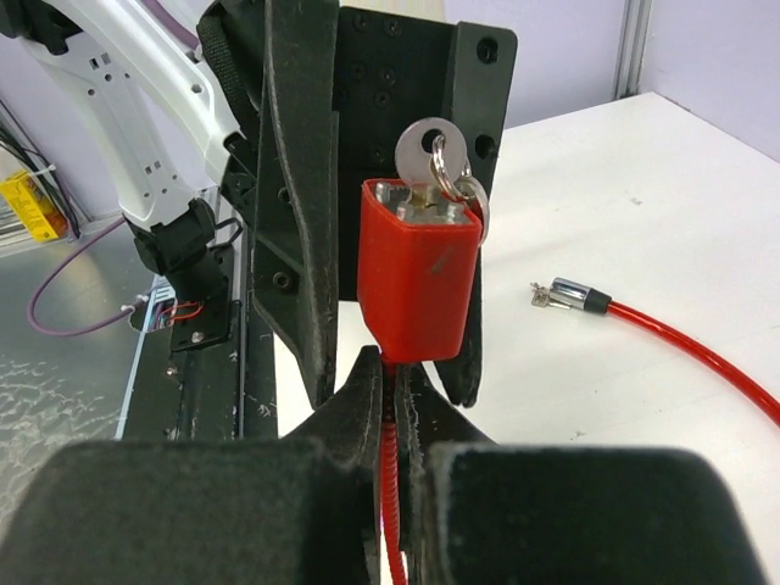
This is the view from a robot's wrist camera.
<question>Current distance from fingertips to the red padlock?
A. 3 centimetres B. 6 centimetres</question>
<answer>B</answer>
